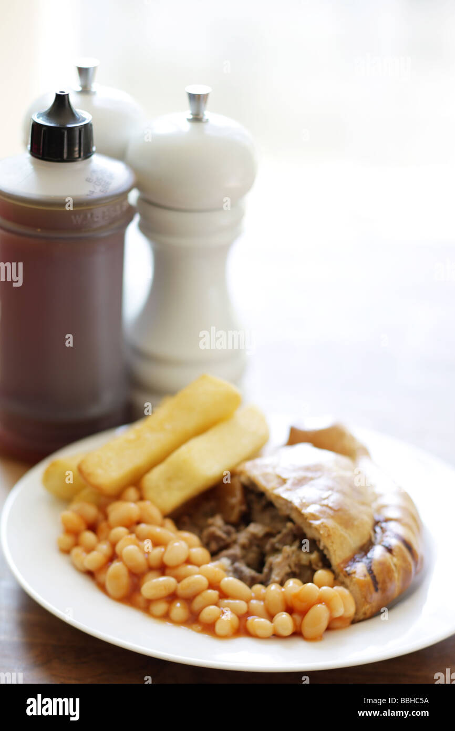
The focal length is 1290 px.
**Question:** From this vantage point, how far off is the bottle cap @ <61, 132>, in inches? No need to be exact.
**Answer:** about 24 inches

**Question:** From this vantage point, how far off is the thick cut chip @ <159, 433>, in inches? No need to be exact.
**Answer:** about 25 inches

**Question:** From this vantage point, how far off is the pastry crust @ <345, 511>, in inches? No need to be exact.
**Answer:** about 23 inches

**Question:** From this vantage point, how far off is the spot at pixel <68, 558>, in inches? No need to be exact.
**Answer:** about 24 inches

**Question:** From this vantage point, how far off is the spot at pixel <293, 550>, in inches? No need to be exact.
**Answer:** about 23 inches

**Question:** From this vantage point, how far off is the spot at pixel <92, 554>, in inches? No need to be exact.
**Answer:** about 23 inches

